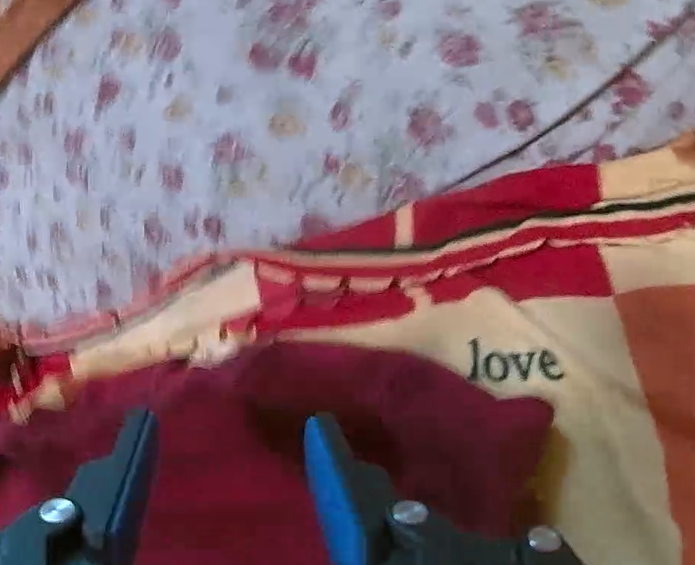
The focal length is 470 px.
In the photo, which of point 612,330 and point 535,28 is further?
point 535,28

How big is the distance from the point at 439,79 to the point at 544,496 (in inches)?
9.81

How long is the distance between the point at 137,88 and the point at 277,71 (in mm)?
137

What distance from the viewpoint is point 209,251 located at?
15.00 inches

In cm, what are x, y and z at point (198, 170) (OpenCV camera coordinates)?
(-12.0, -9.4, 36.2)

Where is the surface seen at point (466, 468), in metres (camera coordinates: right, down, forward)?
(0.050, 0.070, 0.167)

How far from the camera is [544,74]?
26.2cm

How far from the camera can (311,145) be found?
1.069ft

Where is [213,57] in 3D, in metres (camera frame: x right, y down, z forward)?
(-0.096, -0.180, 0.325)

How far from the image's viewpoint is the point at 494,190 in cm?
28.8

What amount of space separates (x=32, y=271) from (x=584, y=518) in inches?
23.54

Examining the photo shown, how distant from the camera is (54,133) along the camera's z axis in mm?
398

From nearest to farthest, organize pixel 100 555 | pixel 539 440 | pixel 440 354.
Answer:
pixel 100 555, pixel 539 440, pixel 440 354

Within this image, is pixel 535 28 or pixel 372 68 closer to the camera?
pixel 535 28

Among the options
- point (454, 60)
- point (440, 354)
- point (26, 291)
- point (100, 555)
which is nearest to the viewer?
point (100, 555)

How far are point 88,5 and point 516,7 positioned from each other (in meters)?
0.363

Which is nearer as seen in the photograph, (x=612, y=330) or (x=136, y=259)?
(x=612, y=330)

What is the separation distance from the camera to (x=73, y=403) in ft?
1.163

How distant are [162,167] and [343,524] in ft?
1.185

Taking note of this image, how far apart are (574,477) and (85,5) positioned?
0.499 m

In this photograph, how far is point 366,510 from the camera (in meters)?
0.081

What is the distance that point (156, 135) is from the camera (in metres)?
0.363

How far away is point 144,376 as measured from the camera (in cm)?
34.4
